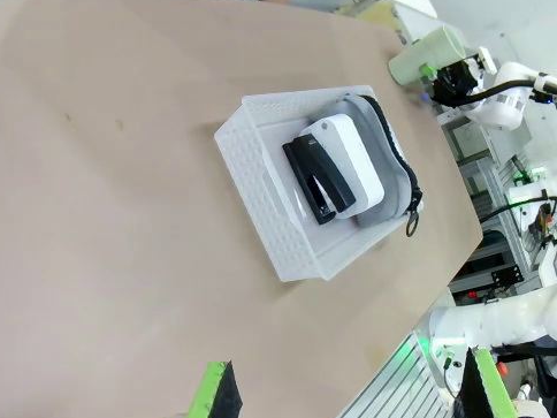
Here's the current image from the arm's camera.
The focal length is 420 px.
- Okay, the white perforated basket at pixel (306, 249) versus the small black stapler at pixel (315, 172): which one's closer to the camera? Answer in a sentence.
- Looking at the white perforated basket at pixel (306, 249) and the small black stapler at pixel (315, 172), the camera sits closer to the white perforated basket.
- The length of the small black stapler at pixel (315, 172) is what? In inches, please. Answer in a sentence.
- The overall length of the small black stapler at pixel (315, 172) works out to 4.3 in.
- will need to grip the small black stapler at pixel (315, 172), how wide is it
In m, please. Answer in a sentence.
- The small black stapler at pixel (315, 172) has a width of 0.053 m.
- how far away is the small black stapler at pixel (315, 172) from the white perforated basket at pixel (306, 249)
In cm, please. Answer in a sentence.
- As the crow flies, the white perforated basket at pixel (306, 249) to the small black stapler at pixel (315, 172) is 14.0 cm.
